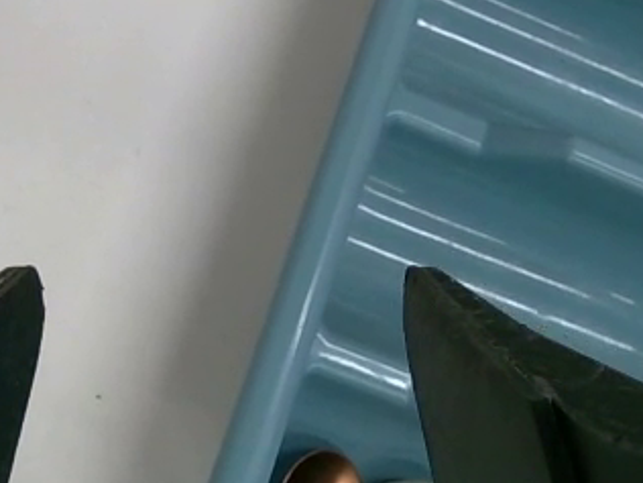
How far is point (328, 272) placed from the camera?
311 mm

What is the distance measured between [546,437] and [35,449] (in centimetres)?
31.8

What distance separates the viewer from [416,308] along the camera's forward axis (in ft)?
0.46

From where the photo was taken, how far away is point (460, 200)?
15.68 inches

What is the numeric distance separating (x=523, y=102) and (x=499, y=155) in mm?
74

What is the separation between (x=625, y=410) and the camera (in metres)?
0.08

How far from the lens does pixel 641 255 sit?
1.349 ft

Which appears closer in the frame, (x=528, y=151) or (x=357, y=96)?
(x=357, y=96)

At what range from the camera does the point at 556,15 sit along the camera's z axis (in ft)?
1.43

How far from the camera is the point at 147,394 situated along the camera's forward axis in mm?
369

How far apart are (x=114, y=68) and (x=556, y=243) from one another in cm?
23.9

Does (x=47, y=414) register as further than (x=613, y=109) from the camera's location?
No

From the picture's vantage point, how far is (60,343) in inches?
14.28

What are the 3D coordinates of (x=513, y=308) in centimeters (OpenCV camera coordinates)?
(9.6, 3.3, 41.3)

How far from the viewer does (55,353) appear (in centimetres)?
36.1

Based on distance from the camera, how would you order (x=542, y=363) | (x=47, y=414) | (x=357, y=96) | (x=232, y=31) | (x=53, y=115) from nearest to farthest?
(x=542, y=363), (x=357, y=96), (x=47, y=414), (x=53, y=115), (x=232, y=31)

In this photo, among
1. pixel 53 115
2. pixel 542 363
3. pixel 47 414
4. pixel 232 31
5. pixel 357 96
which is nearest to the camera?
pixel 542 363

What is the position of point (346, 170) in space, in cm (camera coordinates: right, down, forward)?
(1.0, -2.9, 31.8)

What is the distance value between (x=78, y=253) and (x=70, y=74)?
9.1 centimetres

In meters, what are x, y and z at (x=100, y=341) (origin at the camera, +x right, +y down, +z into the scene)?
(-0.104, 0.046, 0.368)

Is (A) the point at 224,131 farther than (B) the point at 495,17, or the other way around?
(B) the point at 495,17

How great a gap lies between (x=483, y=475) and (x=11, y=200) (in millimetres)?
317

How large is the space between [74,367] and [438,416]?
27.3cm
